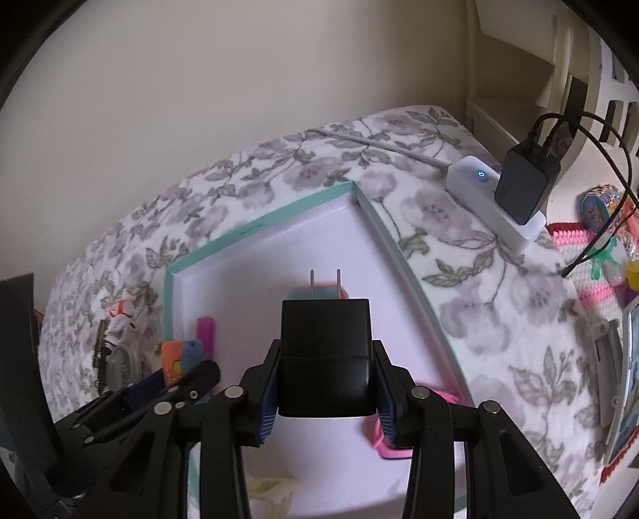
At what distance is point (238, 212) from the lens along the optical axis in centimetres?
28.9

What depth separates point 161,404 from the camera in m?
0.063

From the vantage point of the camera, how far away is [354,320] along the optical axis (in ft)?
0.333

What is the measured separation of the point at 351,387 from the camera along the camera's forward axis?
91mm

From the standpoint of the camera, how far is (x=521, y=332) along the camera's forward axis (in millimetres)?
155

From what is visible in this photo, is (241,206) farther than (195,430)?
Yes

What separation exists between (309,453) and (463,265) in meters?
0.202

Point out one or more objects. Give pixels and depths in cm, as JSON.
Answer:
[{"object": "black plug adapter", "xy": [326, 355], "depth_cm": 9.5}]

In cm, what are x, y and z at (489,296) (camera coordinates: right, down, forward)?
(14.1, 1.3, 17.6)

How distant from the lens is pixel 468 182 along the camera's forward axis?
20.0 cm

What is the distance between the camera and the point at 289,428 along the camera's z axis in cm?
16.7

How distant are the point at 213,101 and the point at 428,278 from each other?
404mm

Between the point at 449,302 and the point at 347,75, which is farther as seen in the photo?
the point at 347,75

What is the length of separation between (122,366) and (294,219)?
26.6cm

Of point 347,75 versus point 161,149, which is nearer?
point 347,75

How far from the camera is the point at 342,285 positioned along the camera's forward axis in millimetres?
211

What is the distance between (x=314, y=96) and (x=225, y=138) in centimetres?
16.8

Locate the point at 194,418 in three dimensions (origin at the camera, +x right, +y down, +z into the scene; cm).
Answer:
(-4.3, 4.6, 6.5)
